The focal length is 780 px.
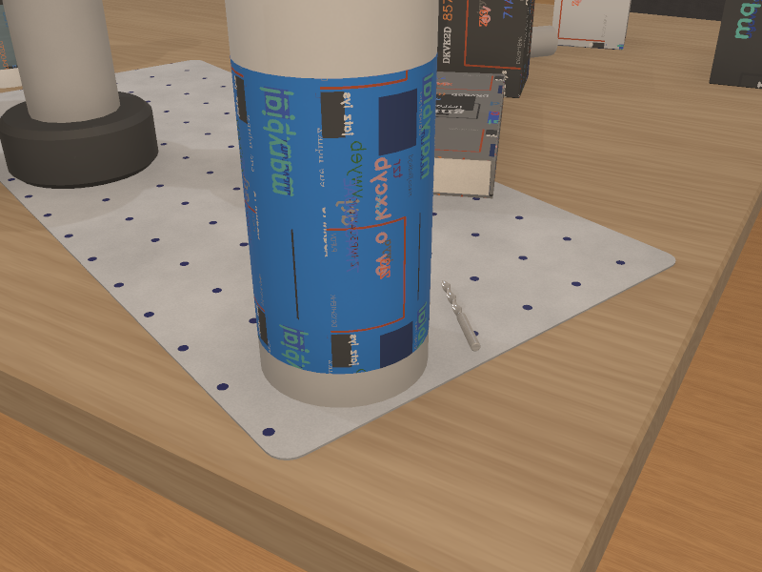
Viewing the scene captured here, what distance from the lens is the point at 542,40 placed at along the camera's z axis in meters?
0.711

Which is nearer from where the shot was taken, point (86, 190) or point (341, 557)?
point (341, 557)

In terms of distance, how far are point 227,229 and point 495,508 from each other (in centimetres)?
22.8

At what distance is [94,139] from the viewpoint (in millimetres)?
446

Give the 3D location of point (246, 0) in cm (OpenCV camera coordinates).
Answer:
(-3.8, -8.1, 22.1)

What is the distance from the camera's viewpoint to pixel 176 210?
0.432m

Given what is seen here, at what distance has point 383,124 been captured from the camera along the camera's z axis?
0.234 meters

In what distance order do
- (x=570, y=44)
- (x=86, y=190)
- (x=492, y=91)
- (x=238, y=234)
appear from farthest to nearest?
(x=570, y=44), (x=492, y=91), (x=86, y=190), (x=238, y=234)

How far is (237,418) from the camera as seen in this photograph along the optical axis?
10.93 inches

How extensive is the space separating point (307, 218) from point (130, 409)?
10.1 centimetres

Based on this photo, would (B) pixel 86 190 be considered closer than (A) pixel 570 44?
Yes

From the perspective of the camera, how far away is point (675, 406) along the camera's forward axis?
1.611 meters

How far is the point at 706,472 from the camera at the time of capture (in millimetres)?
1445

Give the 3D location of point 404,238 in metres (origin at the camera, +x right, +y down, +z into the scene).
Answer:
(0.008, -0.016, 0.258)

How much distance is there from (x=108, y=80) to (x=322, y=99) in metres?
0.285

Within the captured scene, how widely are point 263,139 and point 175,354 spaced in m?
0.112

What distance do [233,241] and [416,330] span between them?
0.492 ft

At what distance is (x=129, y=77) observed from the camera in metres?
0.670

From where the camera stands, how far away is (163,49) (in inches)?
30.04

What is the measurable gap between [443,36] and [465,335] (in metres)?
0.358

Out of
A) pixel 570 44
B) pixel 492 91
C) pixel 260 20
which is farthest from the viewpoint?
pixel 570 44

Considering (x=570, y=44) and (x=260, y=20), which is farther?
(x=570, y=44)

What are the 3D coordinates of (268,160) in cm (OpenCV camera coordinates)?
(-3.5, -3.9, 24.3)
